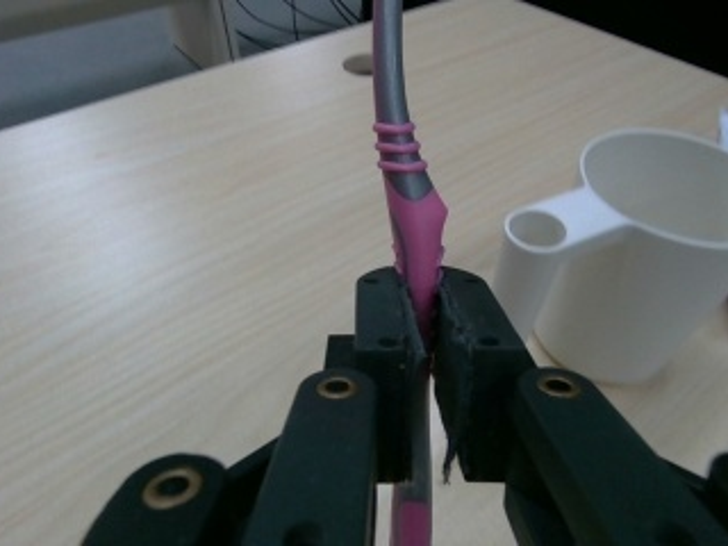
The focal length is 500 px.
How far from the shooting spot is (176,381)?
24.1cm

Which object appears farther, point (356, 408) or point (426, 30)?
point (426, 30)

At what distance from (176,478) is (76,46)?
255.5cm

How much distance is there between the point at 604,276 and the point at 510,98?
0.953 feet

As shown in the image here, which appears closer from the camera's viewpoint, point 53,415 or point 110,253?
point 53,415

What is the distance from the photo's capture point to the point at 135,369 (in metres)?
0.246

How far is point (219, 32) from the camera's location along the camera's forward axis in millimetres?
1642

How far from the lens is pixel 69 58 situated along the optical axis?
2.021 meters

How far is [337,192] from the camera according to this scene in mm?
342

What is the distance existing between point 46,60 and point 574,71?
2236 millimetres

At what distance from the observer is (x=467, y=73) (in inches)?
18.32

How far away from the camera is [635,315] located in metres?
0.196

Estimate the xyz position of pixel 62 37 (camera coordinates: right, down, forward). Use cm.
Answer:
(-130.2, -101.8, 215.5)

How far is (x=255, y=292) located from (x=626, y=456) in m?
0.243

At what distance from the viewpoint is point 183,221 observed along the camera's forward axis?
321 millimetres

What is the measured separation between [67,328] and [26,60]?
229.5cm

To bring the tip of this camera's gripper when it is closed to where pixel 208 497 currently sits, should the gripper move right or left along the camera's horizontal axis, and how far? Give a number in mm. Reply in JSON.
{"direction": "left", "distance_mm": 30}

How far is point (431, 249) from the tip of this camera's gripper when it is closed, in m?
0.023

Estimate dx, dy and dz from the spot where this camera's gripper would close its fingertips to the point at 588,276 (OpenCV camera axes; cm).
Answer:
(7.7, -0.6, 8.3)

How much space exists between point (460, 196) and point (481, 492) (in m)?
0.198

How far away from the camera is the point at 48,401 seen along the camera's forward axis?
0.769ft

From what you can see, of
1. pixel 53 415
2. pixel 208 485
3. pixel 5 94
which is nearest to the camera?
pixel 208 485

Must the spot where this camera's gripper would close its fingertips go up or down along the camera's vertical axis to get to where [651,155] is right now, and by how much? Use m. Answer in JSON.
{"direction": "up", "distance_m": 0.060}

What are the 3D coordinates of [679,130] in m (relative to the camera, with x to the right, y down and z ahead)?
(0.258, -0.116, 0.394)

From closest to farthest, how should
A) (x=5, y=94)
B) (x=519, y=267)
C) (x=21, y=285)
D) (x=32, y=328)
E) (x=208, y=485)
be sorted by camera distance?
(x=208, y=485), (x=519, y=267), (x=32, y=328), (x=21, y=285), (x=5, y=94)

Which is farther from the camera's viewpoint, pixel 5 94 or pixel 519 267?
pixel 5 94

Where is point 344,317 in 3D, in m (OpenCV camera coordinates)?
(-0.010, 0.024, 0.267)
